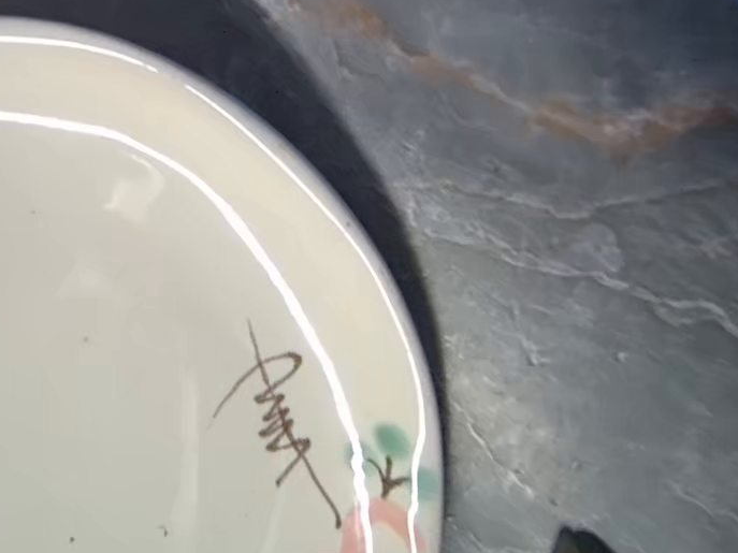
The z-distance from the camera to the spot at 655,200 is 14.9 cm.
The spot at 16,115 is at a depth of 13.8 cm.
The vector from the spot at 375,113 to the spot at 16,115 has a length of 7.6 cm.
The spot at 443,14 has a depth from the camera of 14.3 cm.
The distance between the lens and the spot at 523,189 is 15.4 cm.
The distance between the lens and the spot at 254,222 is 14.9 cm.
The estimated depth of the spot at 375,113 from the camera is 15.4 cm.
